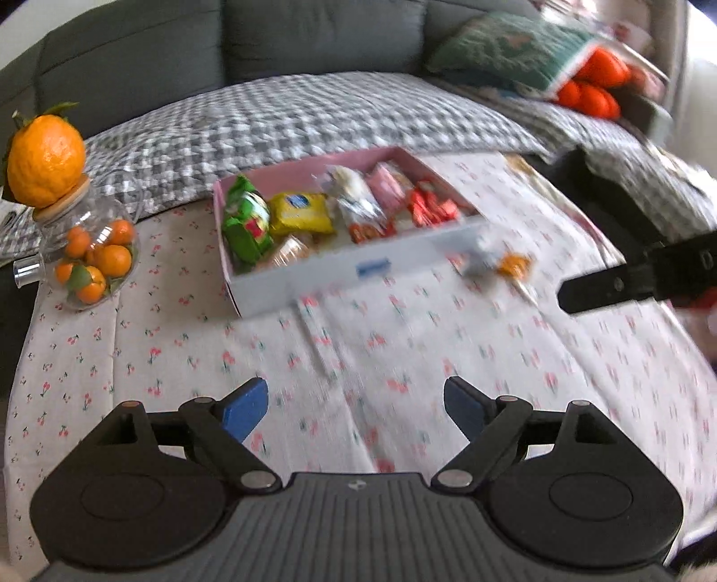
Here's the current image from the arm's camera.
* **the surface at (406, 340) depth:** 267 mm
* **line length the surface at (557, 316) to the surface at (192, 235):** 420 mm
* **depth offset the surface at (192, 235) relative to the surface at (248, 347):** 104 mm
* **depth excess of the surface at (367, 76) over the surface at (557, 316):** 443 mm
